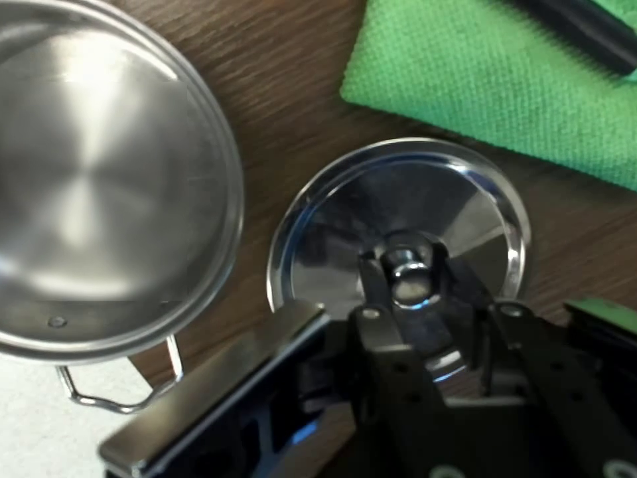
The camera sees pixel (x=71, y=195) at a depth of 15.2 centimeters.
From the camera's viewpoint, the closer of pixel (x=178, y=437) and pixel (x=113, y=37) is pixel (x=178, y=437).
The camera is separated from pixel (x=259, y=409) by 9.8 centimeters.
Measured from the camera, pixel (x=119, y=269) is 15.9 centimeters away.
When pixel (x=601, y=449) and pixel (x=468, y=147) are compared by camera distance, the farther is pixel (x=468, y=147).
